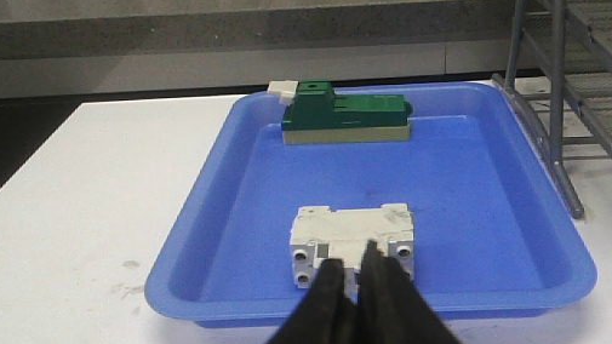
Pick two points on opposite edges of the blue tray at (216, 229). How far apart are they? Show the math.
Real size ≈ 26.1 cm
Opposite edges: (182, 209), (560, 197)
Apparent size = √((560 - 182)² + (209 - 197)²) = 378 px
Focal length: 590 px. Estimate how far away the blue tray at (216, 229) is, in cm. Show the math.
Depth = focal length × real size / apparent size = 590 × 26.1 / 378 = 40.7 cm
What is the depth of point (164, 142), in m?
0.580
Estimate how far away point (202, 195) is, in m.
0.433
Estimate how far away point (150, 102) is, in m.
0.671
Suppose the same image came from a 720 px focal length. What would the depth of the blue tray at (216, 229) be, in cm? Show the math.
Depth = focal length × real size / apparent size = 720 × 26.1 / 378 = 49.7 cm
